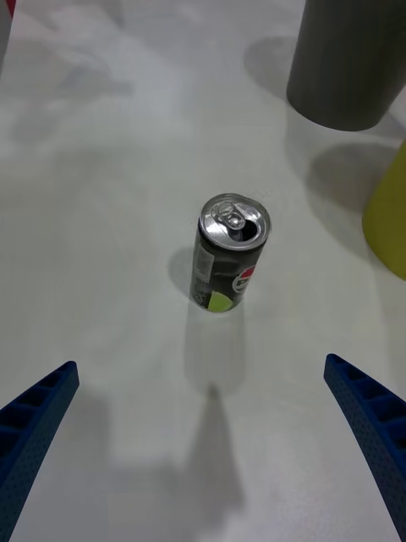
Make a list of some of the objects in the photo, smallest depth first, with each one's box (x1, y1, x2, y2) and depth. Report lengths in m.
black soda can: [190, 194, 271, 312], 0.230 m
dark gray cylindrical container: [287, 0, 406, 130], 0.412 m

